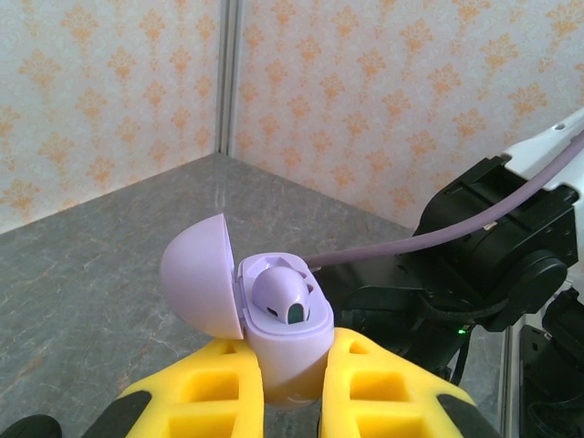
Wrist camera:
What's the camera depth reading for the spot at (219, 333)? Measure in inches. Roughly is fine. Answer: ~3 in
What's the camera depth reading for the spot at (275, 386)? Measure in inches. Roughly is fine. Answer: ~3 in
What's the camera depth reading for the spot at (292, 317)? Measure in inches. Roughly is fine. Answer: ~3 in
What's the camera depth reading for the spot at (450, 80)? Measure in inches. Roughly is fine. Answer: ~26 in
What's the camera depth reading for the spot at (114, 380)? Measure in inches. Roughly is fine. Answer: ~15 in
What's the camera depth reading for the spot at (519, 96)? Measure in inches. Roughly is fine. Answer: ~24 in
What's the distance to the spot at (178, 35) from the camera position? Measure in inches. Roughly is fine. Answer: ~28 in
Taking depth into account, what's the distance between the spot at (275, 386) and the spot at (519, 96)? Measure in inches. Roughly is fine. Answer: ~28 in
